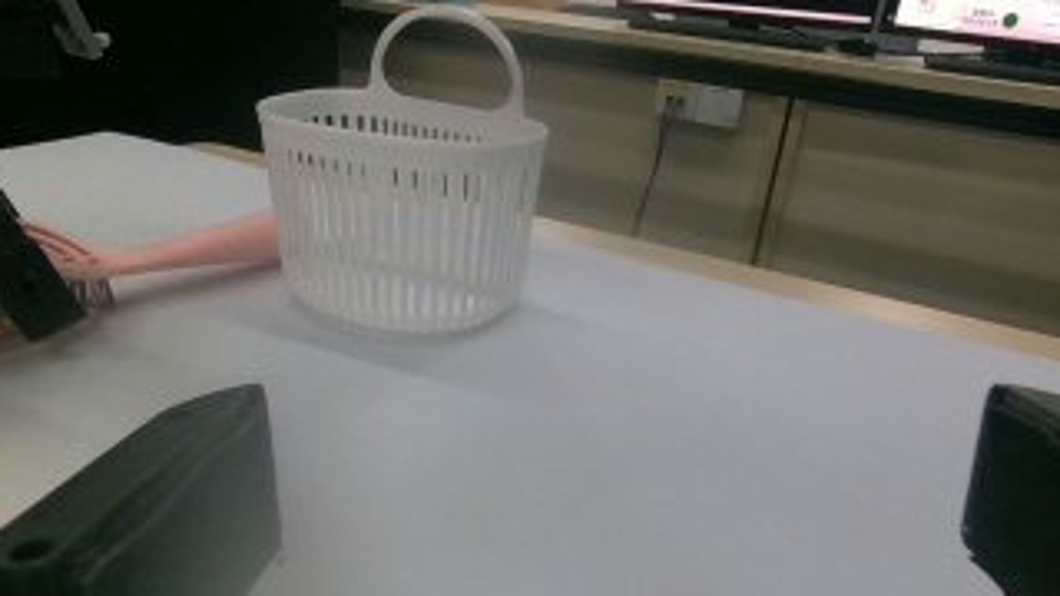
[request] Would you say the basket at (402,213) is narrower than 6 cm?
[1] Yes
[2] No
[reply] [2]
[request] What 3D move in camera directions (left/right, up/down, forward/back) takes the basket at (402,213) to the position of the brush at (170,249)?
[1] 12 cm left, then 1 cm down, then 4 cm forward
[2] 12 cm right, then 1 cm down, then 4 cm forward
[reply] [1]
